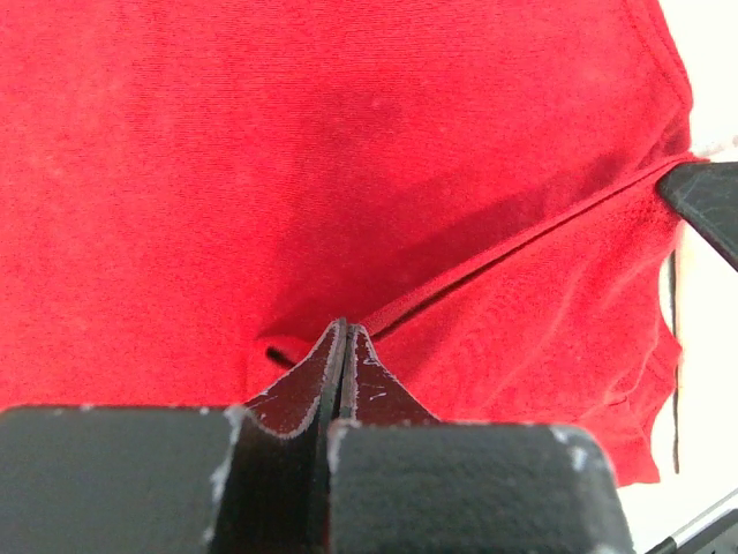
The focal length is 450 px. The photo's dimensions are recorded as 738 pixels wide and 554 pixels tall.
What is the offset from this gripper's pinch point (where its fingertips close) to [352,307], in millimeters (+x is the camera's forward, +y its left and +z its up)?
(54, 1, 5)

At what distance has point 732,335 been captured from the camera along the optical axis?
0.307 metres

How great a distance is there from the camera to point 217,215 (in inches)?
6.79

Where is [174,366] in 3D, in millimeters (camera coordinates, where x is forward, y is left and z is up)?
(180, 77, -35)

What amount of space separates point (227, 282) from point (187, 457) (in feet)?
0.509

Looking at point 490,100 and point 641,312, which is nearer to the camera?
point 490,100

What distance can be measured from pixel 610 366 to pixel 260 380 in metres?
0.191

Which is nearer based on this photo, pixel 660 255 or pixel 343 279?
pixel 343 279

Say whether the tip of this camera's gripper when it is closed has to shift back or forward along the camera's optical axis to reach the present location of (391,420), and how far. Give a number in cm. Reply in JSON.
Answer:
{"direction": "back", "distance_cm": 7.4}

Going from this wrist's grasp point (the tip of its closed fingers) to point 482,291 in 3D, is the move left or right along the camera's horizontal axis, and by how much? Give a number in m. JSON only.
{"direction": "right", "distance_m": 0.060}

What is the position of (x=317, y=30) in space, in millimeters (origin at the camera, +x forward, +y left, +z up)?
(170, 19, 94)

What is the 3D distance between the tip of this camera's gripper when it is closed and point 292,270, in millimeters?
52

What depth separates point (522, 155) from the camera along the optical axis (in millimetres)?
217

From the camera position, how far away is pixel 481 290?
8.33 inches

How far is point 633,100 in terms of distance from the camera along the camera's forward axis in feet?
0.764

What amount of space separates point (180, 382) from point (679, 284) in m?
0.289

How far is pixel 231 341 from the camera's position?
187mm

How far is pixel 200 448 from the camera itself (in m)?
0.032

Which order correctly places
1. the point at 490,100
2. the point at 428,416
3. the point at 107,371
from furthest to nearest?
the point at 490,100, the point at 107,371, the point at 428,416

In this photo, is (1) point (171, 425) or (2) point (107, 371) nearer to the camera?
(1) point (171, 425)

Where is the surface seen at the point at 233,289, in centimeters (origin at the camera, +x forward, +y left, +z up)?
(18.2, 5.4, -0.4)

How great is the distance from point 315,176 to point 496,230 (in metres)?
0.095

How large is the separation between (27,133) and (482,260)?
180mm

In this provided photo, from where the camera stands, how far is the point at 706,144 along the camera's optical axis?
10.40 inches

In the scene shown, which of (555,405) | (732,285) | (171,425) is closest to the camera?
(171,425)

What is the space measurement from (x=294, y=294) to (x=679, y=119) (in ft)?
0.743

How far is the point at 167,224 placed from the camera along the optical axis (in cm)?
16.7
